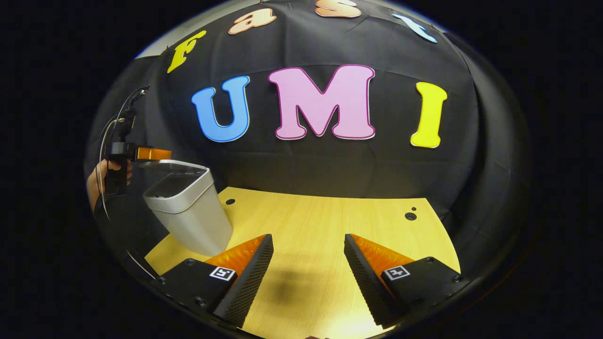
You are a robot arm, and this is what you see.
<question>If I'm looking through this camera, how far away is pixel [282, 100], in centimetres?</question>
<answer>approximately 47.8 cm</answer>
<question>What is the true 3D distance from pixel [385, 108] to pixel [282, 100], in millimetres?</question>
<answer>approximately 371 mm</answer>
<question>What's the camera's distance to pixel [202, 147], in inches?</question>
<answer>approximately 26.0 in</answer>
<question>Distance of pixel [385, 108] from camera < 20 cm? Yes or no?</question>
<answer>no</answer>
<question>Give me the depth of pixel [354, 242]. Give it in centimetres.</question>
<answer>approximately 12.3 cm</answer>
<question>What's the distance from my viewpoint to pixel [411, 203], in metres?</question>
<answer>approximately 0.576 m</answer>
